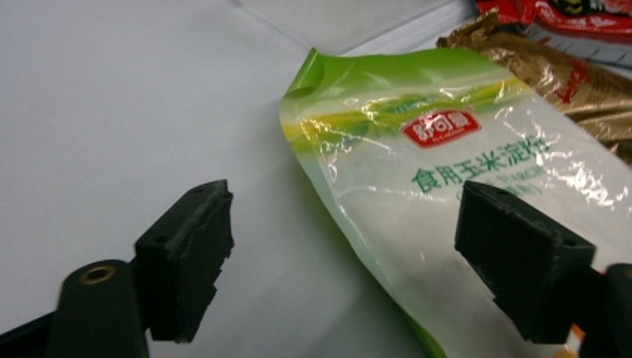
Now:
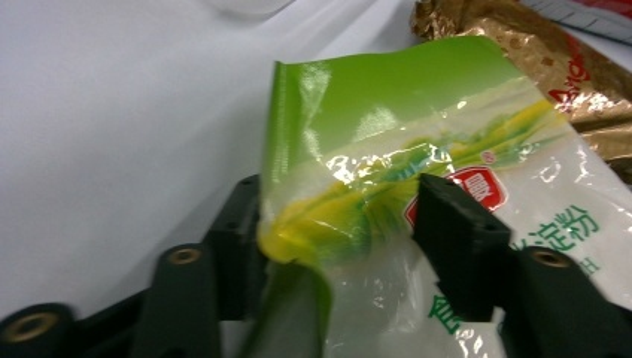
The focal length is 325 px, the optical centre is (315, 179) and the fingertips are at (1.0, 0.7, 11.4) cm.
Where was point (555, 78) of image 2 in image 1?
[558, 81]
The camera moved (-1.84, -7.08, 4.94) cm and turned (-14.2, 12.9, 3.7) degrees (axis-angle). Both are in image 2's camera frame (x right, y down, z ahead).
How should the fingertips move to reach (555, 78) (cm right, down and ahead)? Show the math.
In image 1: (558, 81)
Lens distortion: small
Corrected for the turn = (558, 81) rotated by (14.2, -12.9, -3.7) degrees = (469, -9)
Shift in y = -9 − 78 = -87 px
Pixels from centre = -9 − 179 = -188 px
Depth = (focal length × move down − pixels from centre × move ahead) / shift = (325 × (-7.08) − (-188) × 4.94) / (-87) = (-2301 − (-928.72)) / (-87) = -1372.28 / (-87) = 15.8 cm
Right of the camera = (x − centre x) × depth / focal length = (555 − 315) × 15.8 / 325 = 11.7 cm
Down from the camera = (y − centre y) × depth / focal length = (78 − 179) × 15.8 / 325 = -4.9 cm
Offset = (right, down, depth) − fingertips = (11.7, -4.9, 15.8) − (1.0, 0.7, 11.4) = (10.7, -5.6, 4.4) cm
Between the fingers? no
